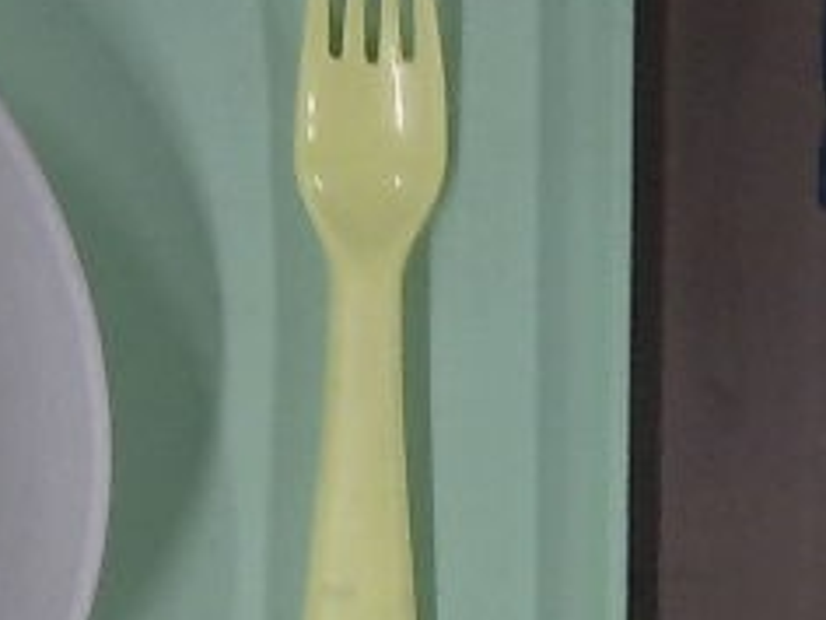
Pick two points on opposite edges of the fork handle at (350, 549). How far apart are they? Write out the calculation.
Actual size ~ 1.8 cm
Opposite edges: (309, 549), (411, 549)
Size in the image = 411 - 309 = 102 px
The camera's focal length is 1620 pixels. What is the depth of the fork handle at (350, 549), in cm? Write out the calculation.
Distance = focal length * actual size / size in the image = 1620 * 1.8 / 102 = 28.6 cm
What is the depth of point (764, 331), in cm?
28.2
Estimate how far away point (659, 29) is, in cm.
27.6
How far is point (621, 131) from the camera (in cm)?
27.5
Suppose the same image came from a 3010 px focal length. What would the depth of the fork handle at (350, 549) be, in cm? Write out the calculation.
Distance = focal length * actual size / size in the image = 3010 * 1.8 / 102 = 53.1 cm
